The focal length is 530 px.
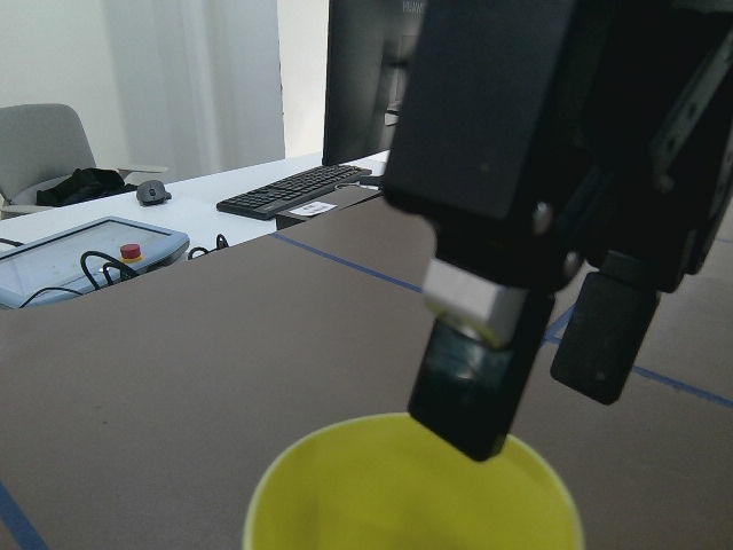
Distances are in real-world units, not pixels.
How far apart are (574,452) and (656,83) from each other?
0.314m

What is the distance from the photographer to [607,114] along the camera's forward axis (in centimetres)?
10.6

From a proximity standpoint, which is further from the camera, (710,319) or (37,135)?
(37,135)

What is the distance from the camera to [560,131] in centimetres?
9.0

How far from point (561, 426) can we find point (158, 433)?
28.7 cm

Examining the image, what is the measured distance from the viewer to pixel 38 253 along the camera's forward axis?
0.826 meters

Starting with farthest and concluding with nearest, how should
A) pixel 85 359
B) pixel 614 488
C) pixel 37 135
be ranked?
pixel 37 135 → pixel 85 359 → pixel 614 488

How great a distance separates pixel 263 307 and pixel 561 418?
0.979ft

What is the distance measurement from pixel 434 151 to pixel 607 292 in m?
0.094

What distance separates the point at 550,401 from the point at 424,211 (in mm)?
351

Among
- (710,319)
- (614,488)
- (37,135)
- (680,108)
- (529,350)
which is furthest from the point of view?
(37,135)

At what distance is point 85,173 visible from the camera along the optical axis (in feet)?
5.690

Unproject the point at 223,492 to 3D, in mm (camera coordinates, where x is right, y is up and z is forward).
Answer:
(-88, -132, 327)

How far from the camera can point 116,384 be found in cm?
42.5

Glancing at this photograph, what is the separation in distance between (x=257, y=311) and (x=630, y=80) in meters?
0.467

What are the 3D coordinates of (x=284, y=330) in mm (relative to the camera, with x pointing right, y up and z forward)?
(-77, -50, 502)

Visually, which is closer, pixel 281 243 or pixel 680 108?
pixel 680 108

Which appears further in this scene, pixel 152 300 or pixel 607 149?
pixel 152 300

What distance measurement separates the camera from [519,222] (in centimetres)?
9.4

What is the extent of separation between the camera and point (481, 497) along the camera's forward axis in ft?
0.456

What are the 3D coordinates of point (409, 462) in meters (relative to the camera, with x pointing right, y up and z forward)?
(0.012, -0.051, 0.146)

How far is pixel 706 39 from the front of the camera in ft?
0.336

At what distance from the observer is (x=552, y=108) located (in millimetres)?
85
